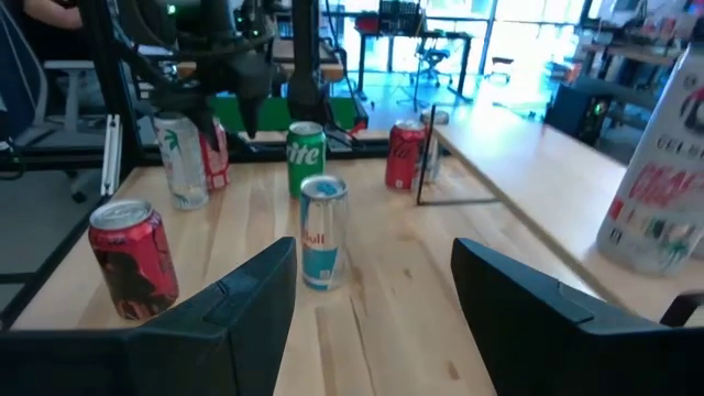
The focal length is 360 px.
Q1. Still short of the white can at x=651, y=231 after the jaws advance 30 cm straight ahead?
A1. No.

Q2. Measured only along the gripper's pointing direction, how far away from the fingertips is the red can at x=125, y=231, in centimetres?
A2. Approximately 20.7 cm.

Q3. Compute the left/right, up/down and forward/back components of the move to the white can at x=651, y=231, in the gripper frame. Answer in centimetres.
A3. Right 20.2 cm; down 5.6 cm; forward 13.1 cm.

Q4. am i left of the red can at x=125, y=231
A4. No.

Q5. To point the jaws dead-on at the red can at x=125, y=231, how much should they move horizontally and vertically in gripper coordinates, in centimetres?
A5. Left 22.5 cm; down 9.4 cm.

